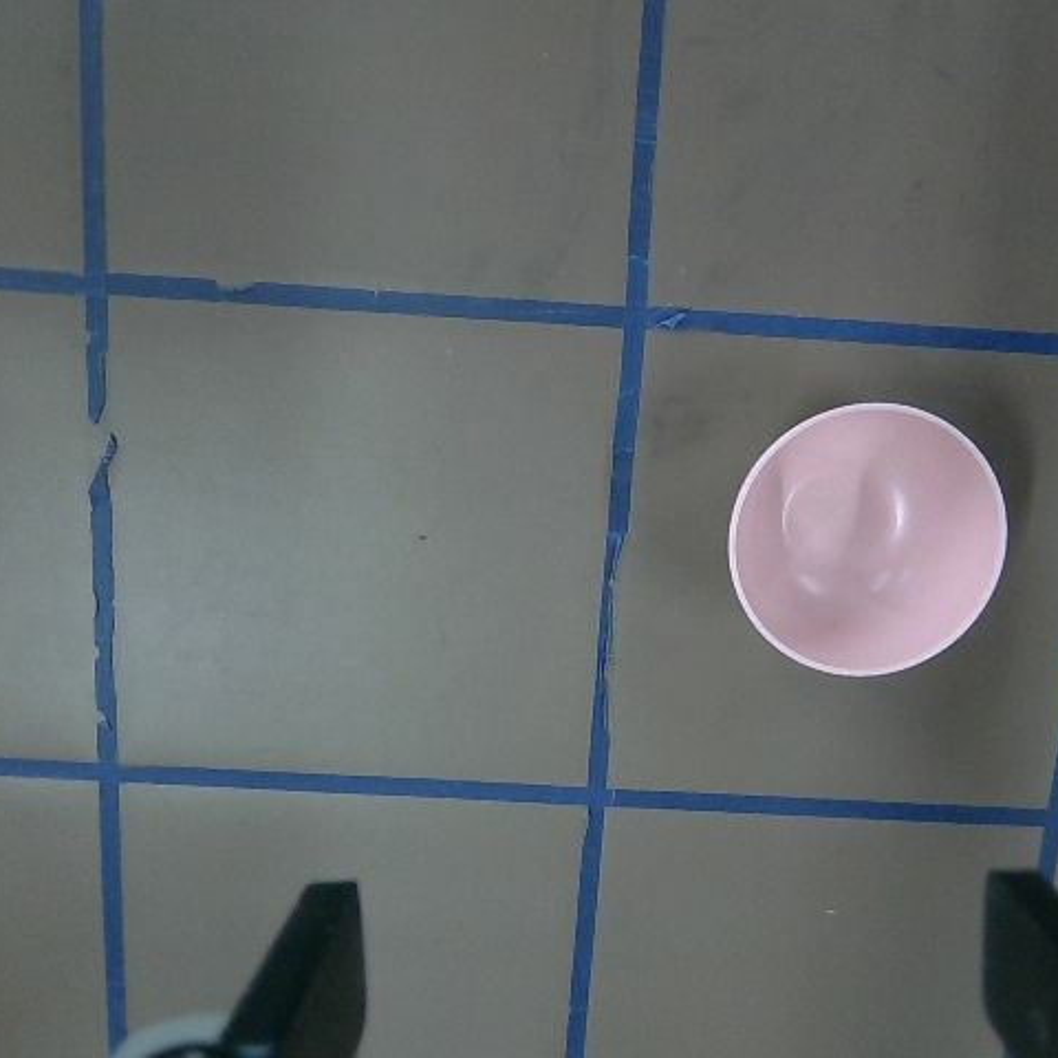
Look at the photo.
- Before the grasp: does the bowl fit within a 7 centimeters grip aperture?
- No
